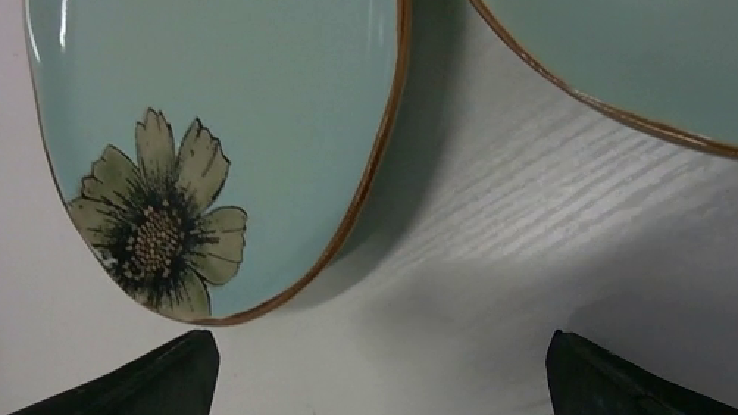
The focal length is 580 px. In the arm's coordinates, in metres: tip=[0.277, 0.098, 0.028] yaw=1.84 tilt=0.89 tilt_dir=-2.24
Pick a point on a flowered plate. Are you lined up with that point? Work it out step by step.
Flowered plate: pixel (208, 105)
Spot straight below the gripper: (433, 322)
Gap right in the image ≈ -0.095 m
Gap up in the image ≈ 0.068 m
Image right, in the arm's axes = (cos(yaw), sin(yaw)) = (cos(1.84), sin(1.84)) = (-0.266, 0.964)
Image up, in the arm's axes = (-sin(yaw), cos(yaw)) = (-0.964, -0.266)
Move = gap right · image right + gap up · image up = -0.095 · (-0.266, 0.964) + 0.068 · (-0.964, -0.266) = (-0.040, -0.110) m
Target = tip + move = (0.277, 0.098) + (-0.040, -0.110) = (0.237, -0.012) m
Distance to move = √((-0.040)² + (-0.110)²) = 0.117 m
Lined up (within 0.02 m)? 0.117 ≥ 0.02, so no
